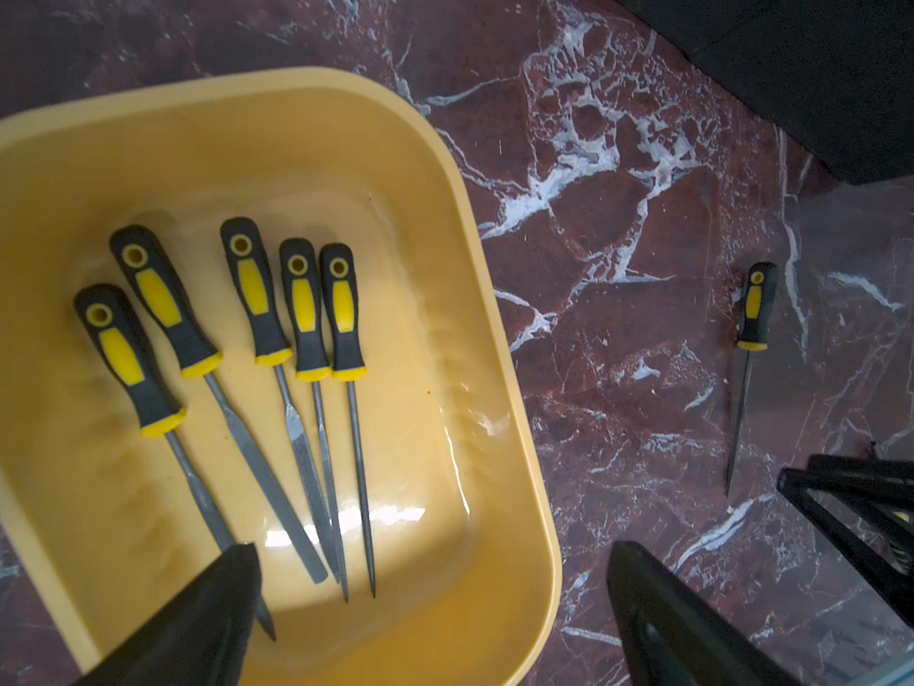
Prompt: The shallow yellow-orange plastic storage box @ [298, 148] — how far ahead of the fingertips along the approach axis in cm?
Response: approx. 11.2 cm

Prompt: how do i move the hand so it points straight at the shallow yellow-orange plastic storage box @ [298, 148], left/right and up/down
I need it in cm.
Response: left: 5.5 cm, up: 8.3 cm

